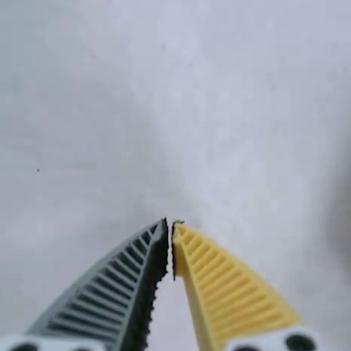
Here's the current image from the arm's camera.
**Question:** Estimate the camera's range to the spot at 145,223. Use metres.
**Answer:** Approx. 0.133 metres

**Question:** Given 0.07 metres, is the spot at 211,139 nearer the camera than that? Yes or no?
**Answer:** No

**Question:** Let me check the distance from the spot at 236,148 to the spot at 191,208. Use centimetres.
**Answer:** Approx. 2.8 centimetres

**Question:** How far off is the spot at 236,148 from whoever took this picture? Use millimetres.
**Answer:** Approx. 125 millimetres

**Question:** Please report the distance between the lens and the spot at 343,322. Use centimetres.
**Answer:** Approx. 13.5 centimetres

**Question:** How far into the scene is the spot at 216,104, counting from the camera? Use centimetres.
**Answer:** Approx. 12.3 centimetres

